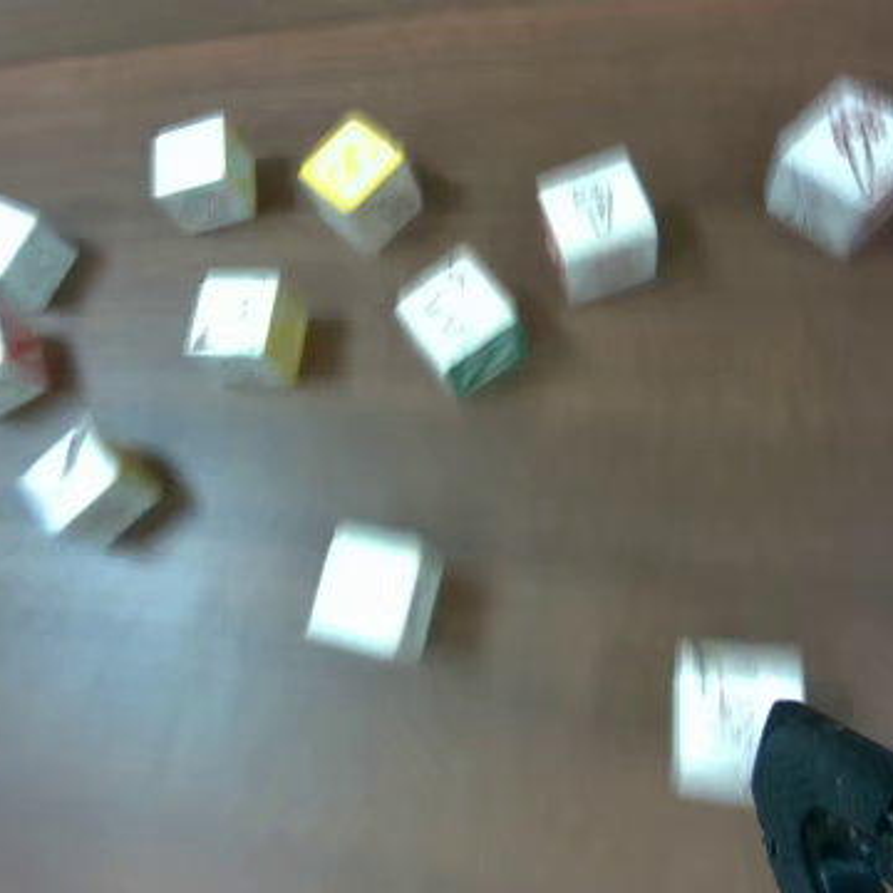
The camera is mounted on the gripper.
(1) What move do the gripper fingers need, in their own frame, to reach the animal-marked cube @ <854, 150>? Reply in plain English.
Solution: 14.2 cm right, 5.3 cm up and 17.9 cm forward from the fingertips.
